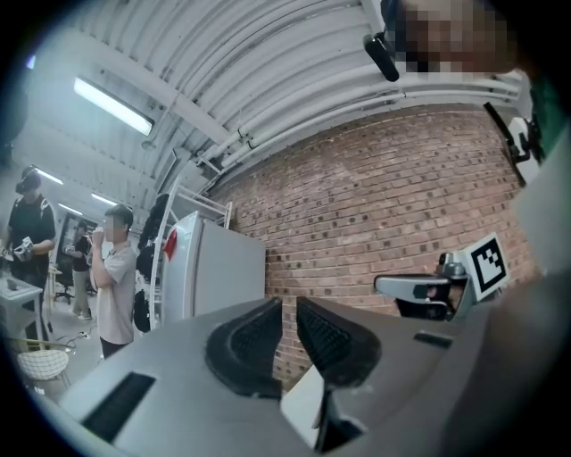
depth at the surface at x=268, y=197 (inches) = 49
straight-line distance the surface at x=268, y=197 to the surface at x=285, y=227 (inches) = 15
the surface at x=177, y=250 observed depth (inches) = 23
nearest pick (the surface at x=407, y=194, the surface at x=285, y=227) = surface at x=407, y=194
